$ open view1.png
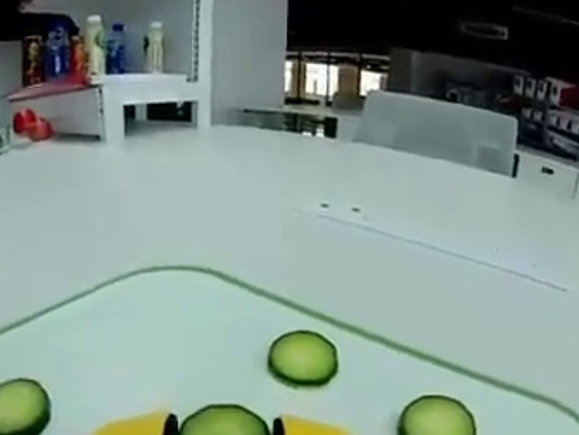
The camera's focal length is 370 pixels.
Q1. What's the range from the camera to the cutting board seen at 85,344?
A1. 5.7 inches

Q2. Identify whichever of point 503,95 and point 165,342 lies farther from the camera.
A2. Point 503,95

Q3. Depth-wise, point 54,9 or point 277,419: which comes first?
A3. Point 277,419

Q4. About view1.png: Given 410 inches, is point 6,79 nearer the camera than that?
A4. Yes

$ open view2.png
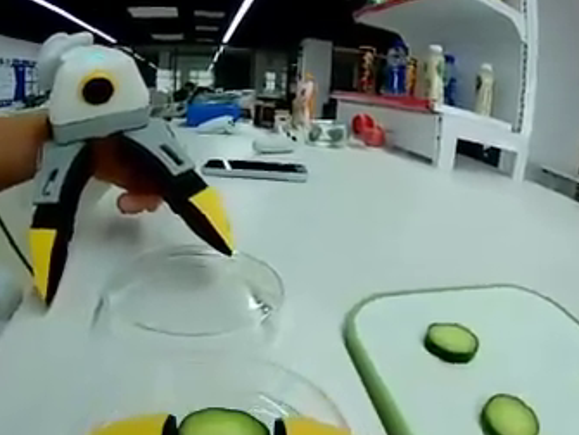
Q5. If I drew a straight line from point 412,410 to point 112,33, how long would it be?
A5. 257.0 inches

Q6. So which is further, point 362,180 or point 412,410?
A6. Point 362,180

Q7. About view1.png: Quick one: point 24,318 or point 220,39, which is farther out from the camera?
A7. Point 220,39

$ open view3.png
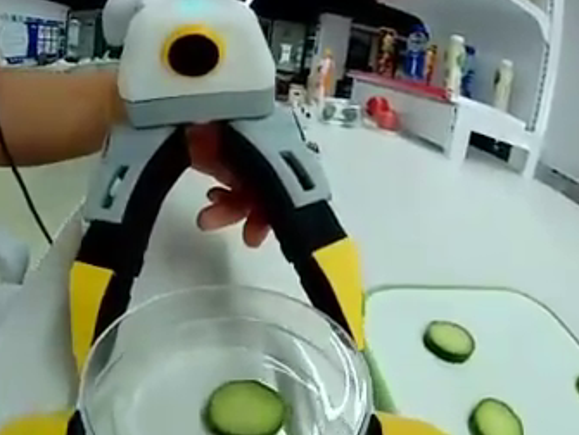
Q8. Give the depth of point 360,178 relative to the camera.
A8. 19.6 inches

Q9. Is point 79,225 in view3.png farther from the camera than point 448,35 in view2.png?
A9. No

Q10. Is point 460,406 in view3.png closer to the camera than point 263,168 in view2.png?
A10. Yes

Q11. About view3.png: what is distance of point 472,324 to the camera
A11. 8.6 inches

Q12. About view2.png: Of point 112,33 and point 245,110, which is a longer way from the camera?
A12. Point 112,33

